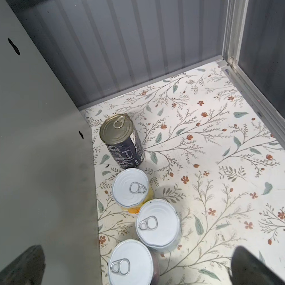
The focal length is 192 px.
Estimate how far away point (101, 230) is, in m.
0.404
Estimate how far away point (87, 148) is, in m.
0.491
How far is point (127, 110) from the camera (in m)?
0.574
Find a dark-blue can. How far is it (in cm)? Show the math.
Position in the image: (123, 146)
Edge pixels: (109, 118), (138, 165)
Apparent size = sqrt((138 - 109)**2 + (165 - 118)**2) = 55 px
Real size ~ 12.1 cm
Depth = focal length * real size / apparent size = 192 * 12.1 / 55 = 42.2 cm
